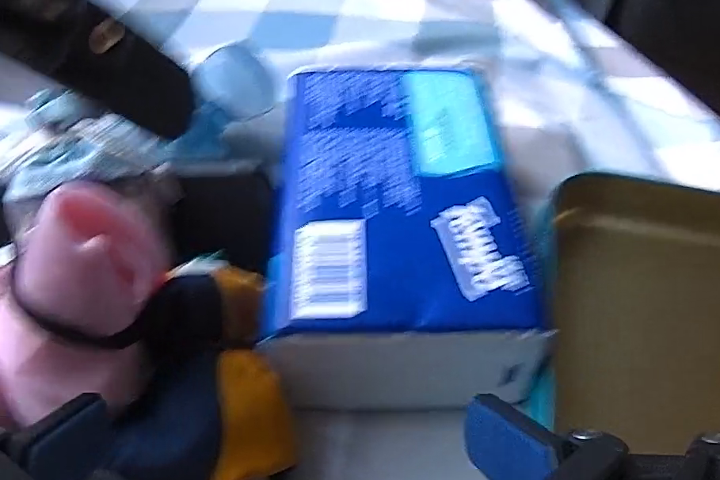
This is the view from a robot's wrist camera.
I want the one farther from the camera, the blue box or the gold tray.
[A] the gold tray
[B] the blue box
[A]
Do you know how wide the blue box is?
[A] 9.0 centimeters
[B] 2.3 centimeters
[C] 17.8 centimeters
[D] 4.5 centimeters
[A]
